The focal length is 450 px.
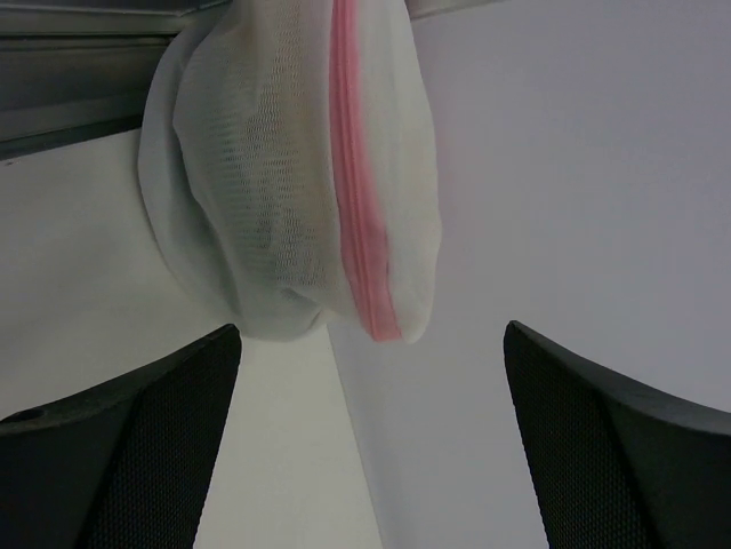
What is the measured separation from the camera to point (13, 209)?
14.8cm

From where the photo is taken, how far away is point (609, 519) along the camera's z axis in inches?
3.18

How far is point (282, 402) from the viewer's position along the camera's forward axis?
294mm

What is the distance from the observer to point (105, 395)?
8.7 cm

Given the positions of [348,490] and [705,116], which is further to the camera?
[348,490]

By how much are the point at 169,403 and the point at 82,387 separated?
9.8 centimetres

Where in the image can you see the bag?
(274, 172)

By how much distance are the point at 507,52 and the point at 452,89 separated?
34mm

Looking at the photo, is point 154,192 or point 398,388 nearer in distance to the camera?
point 154,192

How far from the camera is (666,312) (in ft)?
0.881

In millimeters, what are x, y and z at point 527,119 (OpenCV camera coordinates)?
(87, -87, 248)

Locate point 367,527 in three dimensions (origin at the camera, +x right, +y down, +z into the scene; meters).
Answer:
(-0.005, 0.239, 0.423)

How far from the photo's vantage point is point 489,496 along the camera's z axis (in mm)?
388

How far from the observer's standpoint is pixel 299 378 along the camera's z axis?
12.36 inches

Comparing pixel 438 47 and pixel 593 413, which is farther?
pixel 438 47

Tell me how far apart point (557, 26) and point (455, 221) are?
11.8 cm

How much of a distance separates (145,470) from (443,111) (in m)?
0.236

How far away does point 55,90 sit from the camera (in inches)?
6.62
